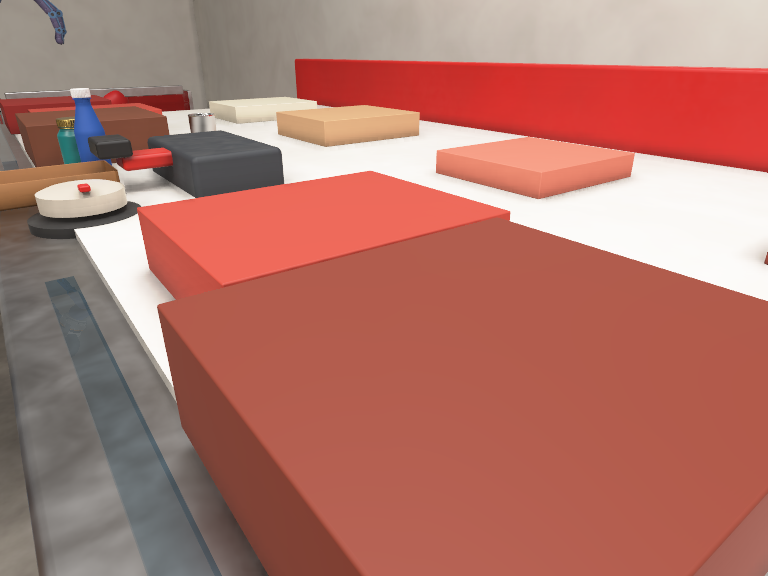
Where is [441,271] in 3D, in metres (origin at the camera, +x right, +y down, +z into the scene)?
(0.042, -0.012, 0.386)

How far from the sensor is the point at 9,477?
161.6 centimetres

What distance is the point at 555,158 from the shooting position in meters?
1.04

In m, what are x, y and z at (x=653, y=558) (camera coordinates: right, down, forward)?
(0.087, 0.087, 0.169)

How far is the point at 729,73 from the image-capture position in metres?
1.15

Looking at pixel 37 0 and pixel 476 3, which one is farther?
pixel 476 3

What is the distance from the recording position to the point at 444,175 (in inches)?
44.49

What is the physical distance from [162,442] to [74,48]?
5.32 meters

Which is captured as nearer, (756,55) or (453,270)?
(453,270)

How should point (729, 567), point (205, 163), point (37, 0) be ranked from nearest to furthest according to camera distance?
1. point (729, 567)
2. point (205, 163)
3. point (37, 0)

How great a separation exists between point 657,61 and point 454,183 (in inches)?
46.28

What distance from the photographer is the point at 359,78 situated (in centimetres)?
224.4

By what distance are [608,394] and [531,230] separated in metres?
0.25

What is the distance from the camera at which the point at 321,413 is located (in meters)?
0.24

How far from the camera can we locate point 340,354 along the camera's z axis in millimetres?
282

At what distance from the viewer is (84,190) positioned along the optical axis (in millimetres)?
813

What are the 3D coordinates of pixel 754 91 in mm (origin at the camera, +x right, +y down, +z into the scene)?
(789, -419, 1118)

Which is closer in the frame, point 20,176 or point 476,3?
point 20,176

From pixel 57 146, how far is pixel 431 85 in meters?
1.23

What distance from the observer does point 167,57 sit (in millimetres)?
4982

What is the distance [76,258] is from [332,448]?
2.194 ft

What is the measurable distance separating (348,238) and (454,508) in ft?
1.17

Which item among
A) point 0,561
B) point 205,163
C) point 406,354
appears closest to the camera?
point 406,354
